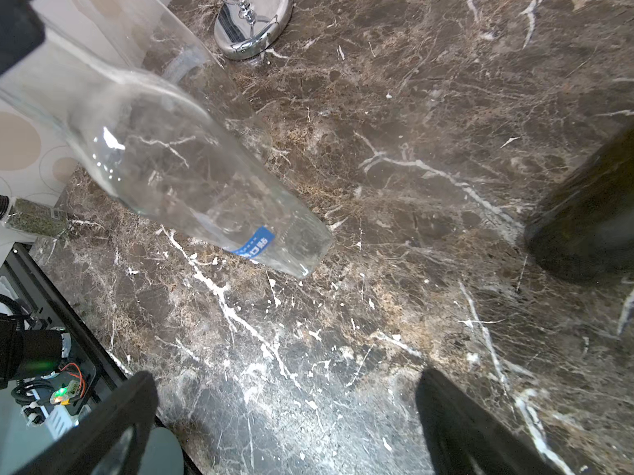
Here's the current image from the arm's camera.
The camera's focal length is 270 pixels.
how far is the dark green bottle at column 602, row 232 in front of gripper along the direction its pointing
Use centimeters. Approx. 8.1 centimeters
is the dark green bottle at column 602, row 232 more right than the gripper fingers Yes
